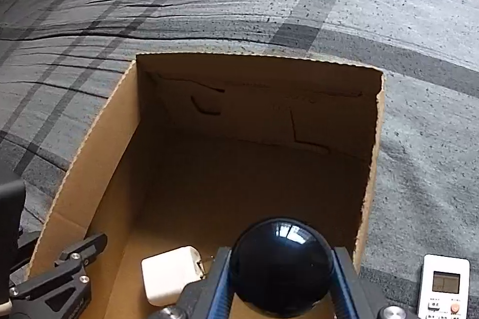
Is the list [the white remote at column 445, row 276, the glossy black ball at column 281, row 262] already sorted by image x from largest to smallest, with x growing rightward?
yes

If image x increased to the left instead, would the x of the glossy black ball at column 281, row 262 minus the x of the white remote at column 445, row 276 be positive or negative?
positive

